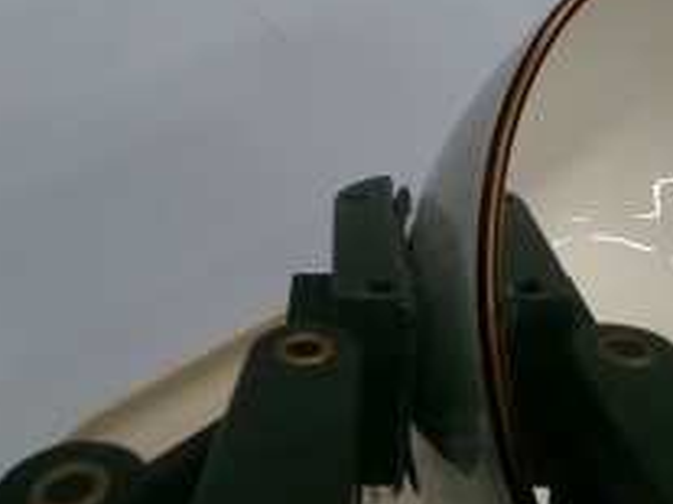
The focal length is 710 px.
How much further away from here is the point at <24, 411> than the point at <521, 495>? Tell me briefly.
0.120 m farther.
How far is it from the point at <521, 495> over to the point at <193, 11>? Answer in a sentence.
My estimate is 0.226 m.
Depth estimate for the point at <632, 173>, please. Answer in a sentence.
I'd say 0.118 m.
